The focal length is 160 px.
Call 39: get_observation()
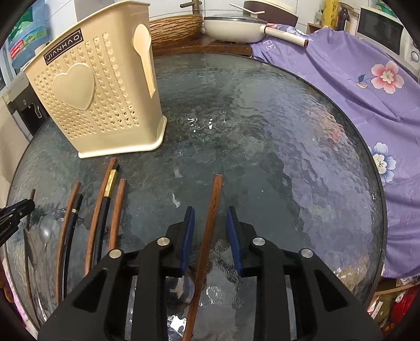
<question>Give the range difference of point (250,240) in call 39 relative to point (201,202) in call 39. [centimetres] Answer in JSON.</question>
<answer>{"answer_cm": -6.4}</answer>
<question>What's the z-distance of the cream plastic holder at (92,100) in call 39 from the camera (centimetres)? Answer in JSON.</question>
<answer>{"answer_cm": 11.2}</answer>
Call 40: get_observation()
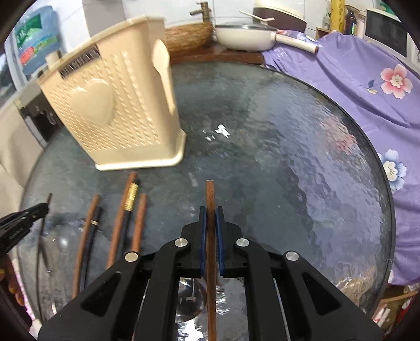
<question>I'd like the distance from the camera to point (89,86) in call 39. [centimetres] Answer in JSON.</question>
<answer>{"answer_cm": 9.9}</answer>
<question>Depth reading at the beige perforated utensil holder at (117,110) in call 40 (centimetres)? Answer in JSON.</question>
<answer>{"answer_cm": 12.4}</answer>
